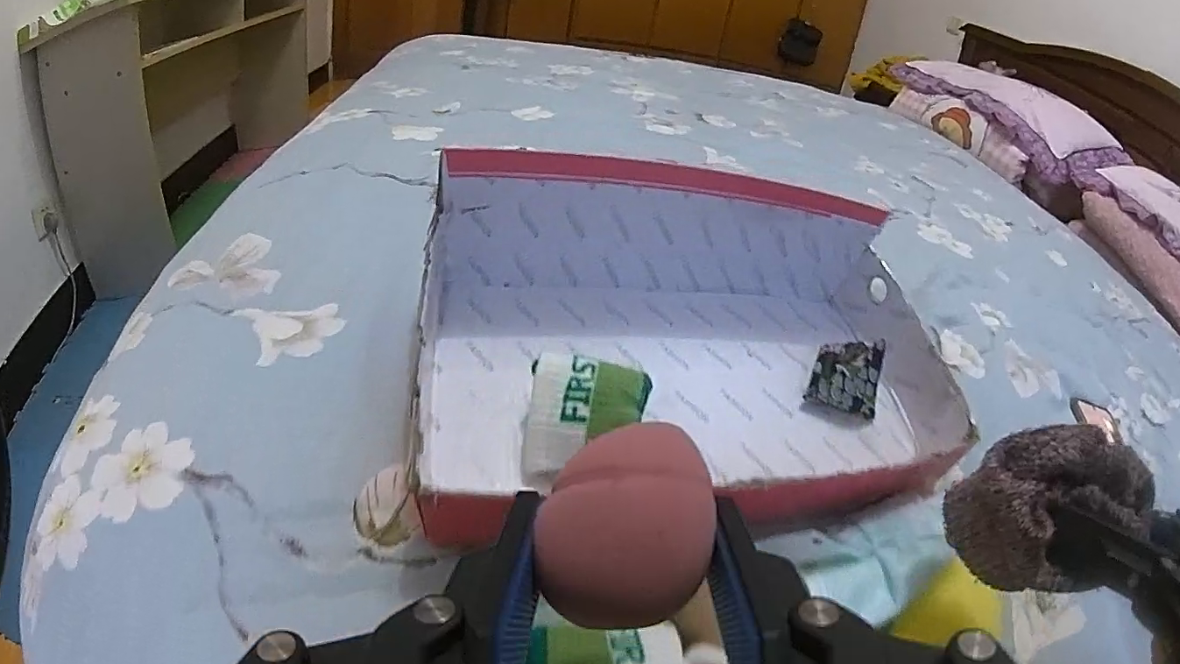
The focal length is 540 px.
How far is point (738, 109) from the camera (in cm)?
87.6
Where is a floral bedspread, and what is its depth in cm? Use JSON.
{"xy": [247, 314], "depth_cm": 26.8}
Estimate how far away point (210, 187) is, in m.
1.446
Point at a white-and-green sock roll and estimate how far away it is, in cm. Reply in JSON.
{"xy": [585, 403], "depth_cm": 22.7}
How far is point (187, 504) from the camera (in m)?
0.176
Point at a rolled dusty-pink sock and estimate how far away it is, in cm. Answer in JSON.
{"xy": [628, 531], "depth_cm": 9.7}
